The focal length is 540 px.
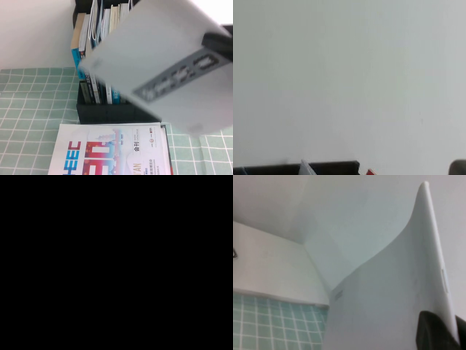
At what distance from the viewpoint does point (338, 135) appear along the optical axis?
0.65m

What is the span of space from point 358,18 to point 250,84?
137mm

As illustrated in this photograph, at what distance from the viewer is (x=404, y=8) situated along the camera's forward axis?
61.1 centimetres

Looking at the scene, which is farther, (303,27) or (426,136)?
(426,136)

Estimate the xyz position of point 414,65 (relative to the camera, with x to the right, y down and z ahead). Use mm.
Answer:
(76, -26, 651)

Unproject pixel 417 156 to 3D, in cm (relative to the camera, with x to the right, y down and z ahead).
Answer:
(8.6, 8.8, 71.8)

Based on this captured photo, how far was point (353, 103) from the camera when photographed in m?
0.64

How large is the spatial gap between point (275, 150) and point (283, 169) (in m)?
0.03

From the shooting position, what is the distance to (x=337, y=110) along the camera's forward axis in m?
0.63

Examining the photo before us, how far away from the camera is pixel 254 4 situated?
0.53m

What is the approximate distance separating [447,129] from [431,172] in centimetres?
6.6

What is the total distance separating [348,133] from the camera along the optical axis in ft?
2.14

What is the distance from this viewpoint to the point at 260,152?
1.986ft

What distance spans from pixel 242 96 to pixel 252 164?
8.8cm

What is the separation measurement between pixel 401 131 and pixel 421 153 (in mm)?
52

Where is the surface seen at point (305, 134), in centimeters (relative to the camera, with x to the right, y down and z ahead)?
(-5.0, 5.4, 62.4)

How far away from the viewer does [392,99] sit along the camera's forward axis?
65.7cm

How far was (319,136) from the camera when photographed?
63.4cm

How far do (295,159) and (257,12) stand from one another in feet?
0.62
